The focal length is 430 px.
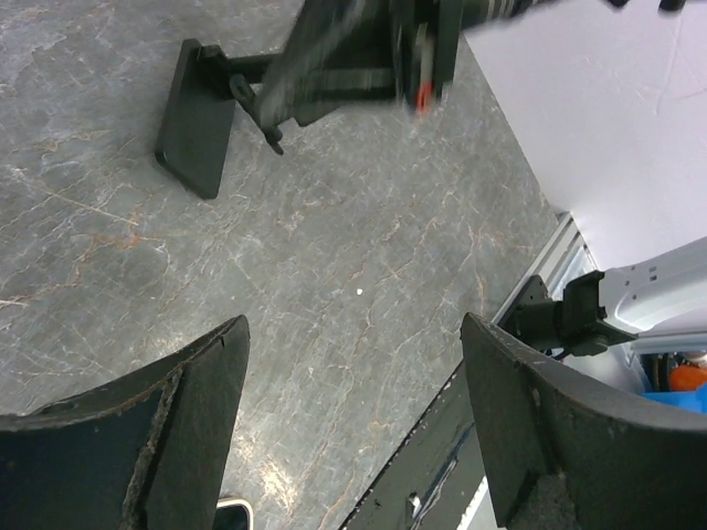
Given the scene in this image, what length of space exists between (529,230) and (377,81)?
54.3 centimetres

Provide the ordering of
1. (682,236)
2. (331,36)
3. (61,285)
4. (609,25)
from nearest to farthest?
(331,36)
(61,285)
(609,25)
(682,236)

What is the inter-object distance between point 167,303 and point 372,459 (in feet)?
0.785

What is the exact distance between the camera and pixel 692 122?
0.622m

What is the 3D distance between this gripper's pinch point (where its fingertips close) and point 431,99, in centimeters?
13.5

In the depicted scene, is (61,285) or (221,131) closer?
(61,285)

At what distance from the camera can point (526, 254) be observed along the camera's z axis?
2.207 feet

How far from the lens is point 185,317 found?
13.15 inches

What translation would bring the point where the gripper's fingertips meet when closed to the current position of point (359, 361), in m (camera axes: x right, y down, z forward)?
(0.001, 0.075, 0.279)

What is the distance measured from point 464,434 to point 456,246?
23.0cm

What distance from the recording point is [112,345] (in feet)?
0.983

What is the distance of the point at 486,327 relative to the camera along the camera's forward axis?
0.410 ft

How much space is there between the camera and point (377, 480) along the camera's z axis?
1.350 feet

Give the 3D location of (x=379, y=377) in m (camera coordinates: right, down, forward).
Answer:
(0.020, 0.112, 0.440)

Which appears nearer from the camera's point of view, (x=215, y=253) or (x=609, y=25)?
(x=215, y=253)

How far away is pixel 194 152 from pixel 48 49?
122 millimetres

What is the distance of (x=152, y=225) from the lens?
33.4 cm

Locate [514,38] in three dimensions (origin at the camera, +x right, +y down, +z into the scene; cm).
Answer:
(25.0, -37.0, 69.4)

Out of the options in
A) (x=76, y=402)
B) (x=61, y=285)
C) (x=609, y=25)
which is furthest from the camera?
(x=609, y=25)

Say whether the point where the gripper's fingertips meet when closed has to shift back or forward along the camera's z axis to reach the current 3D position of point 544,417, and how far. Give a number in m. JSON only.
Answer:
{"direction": "back", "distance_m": 0.067}

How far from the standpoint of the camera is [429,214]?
0.546m

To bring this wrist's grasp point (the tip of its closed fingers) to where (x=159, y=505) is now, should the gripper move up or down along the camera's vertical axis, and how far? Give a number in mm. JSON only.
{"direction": "down", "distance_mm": 27}

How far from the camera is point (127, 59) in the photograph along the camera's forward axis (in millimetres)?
350

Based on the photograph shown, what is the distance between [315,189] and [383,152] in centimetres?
12.1

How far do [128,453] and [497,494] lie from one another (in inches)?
3.42

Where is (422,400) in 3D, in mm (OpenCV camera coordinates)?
(68, 145, 470)

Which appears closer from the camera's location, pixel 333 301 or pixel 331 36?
pixel 331 36
